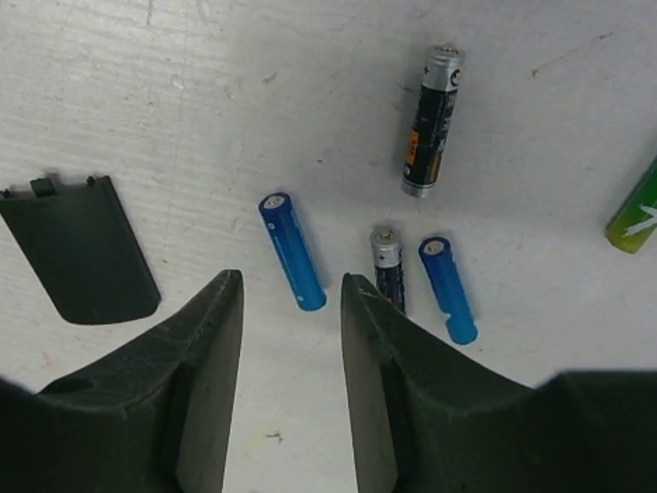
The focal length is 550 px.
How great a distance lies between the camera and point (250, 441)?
0.254 metres

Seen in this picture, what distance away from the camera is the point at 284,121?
0.512 feet

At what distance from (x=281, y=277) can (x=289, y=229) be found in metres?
0.028

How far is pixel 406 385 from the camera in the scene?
0.074m

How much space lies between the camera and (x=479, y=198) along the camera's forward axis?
17.3cm

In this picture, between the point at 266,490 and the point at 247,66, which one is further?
the point at 266,490

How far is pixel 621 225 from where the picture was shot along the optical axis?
17.2cm

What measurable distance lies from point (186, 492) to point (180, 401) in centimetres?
1.4

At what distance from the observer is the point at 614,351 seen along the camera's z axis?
0.216m

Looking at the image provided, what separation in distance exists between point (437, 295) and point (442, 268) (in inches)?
0.51

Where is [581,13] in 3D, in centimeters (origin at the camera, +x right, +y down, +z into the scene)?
(6.4, -5.9, 13.8)

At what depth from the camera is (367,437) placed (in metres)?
0.096

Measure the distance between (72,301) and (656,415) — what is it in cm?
19.4

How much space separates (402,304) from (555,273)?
53 millimetres

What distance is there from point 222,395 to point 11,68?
10.8 cm

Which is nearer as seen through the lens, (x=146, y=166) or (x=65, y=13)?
(x=65, y=13)

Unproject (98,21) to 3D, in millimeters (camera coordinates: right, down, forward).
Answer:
(-60, -59, 138)

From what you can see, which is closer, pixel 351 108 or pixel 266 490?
pixel 351 108

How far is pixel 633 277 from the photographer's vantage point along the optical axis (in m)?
0.193

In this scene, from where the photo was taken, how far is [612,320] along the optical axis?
0.674 feet

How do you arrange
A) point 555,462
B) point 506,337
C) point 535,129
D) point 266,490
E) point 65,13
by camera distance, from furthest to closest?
1. point 266,490
2. point 506,337
3. point 535,129
4. point 65,13
5. point 555,462

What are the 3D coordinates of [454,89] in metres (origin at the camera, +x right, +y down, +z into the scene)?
(0.032, -0.040, 0.141)

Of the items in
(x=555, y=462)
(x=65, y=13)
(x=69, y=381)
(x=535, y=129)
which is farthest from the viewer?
(x=535, y=129)
